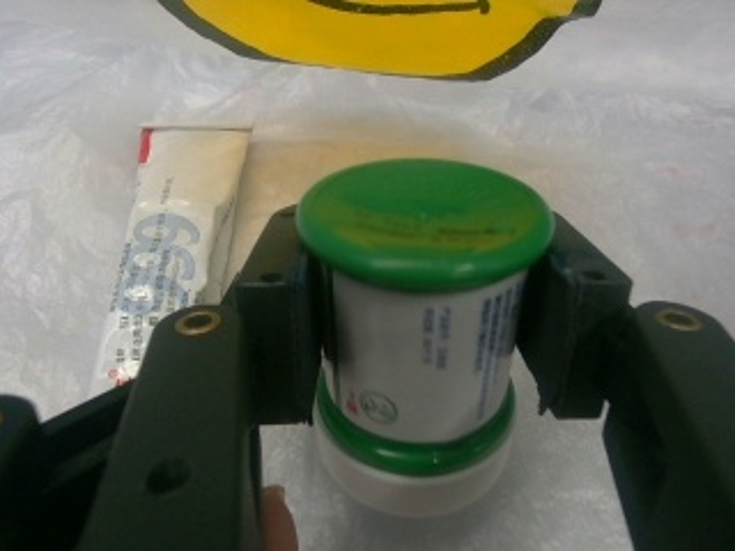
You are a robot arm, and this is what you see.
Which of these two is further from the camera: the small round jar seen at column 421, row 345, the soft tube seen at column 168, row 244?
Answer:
The soft tube.
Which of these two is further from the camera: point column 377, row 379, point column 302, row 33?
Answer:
Point column 302, row 33.
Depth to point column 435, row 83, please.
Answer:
~0.171 m.
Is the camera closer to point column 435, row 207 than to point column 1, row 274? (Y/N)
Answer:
Y.
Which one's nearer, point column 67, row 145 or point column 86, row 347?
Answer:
Point column 86, row 347.
